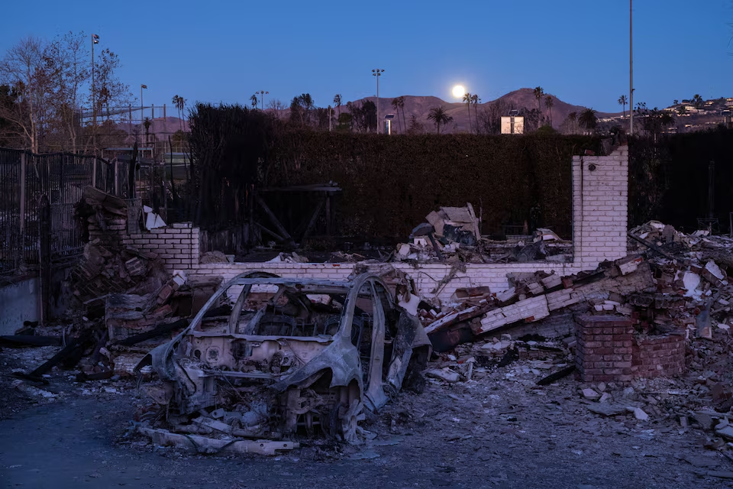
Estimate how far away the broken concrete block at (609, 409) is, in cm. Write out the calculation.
Endpoints: (586, 406), (626, 411)
Physical size ≈ 40.6 cm
Size in the image = √((626 - 586)² + (411 - 406)²) = 40 px
Focal length ≈ 710 px
Depth = focal length · physical size / size in the image = 710 · 40.6 / 40 = 720.6 cm
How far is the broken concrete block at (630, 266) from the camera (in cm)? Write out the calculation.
Endpoints: (619, 268), (643, 258)
Physical size ≈ 38.3 cm
Size in the image = √((643 - 619)² + (268 - 258)²) = 26 px
Depth = focal length · physical size / size in the image = 710 · 38.3 / 26 = 1045.9 cm
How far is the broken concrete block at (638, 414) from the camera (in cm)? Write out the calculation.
Endpoints: (630, 406), (646, 420)
Physical size ≈ 21.7 cm
Size in the image = √((646 - 630)² + (420 - 406)²) = 21 px
Depth = focal length · physical size / size in the image = 710 · 21.7 / 21 = 733.7 cm
